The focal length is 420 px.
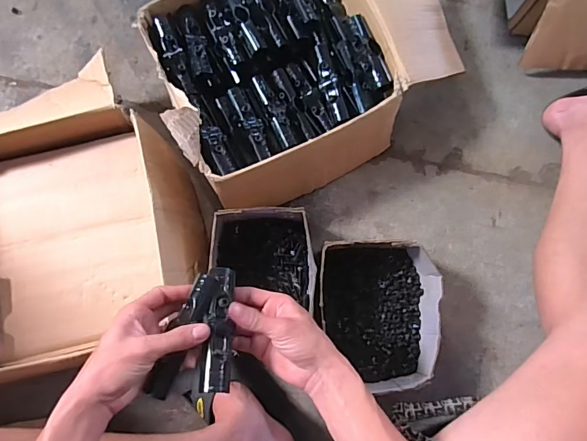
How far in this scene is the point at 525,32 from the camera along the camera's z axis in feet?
2.387

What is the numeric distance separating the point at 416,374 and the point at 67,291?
51.6 cm

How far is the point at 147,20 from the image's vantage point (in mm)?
642

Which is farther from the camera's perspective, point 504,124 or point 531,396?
point 504,124

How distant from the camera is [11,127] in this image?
602mm

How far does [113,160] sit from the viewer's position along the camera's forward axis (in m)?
0.637

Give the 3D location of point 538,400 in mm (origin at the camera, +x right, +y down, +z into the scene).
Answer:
(260, 190, 449)

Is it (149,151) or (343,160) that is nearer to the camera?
(149,151)

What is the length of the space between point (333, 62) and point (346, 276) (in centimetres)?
33.7

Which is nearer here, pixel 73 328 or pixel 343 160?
pixel 73 328

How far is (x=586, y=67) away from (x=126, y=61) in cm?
81.0

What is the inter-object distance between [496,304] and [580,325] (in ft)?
0.619

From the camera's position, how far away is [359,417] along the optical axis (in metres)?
0.427

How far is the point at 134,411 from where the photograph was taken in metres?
0.627

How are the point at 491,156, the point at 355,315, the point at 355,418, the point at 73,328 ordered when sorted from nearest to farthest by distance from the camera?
1. the point at 355,418
2. the point at 73,328
3. the point at 355,315
4. the point at 491,156

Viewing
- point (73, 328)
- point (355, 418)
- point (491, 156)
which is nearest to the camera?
point (355, 418)

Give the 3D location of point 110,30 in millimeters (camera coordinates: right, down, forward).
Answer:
(-336, -350, 780)

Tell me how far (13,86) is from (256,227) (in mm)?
512

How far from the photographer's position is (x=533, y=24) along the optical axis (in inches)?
27.55

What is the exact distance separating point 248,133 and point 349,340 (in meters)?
0.346

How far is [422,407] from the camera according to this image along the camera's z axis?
52.5 centimetres

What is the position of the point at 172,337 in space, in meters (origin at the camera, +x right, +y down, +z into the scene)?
(-0.117, 0.113, 0.410)

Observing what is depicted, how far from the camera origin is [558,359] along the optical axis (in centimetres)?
47.2
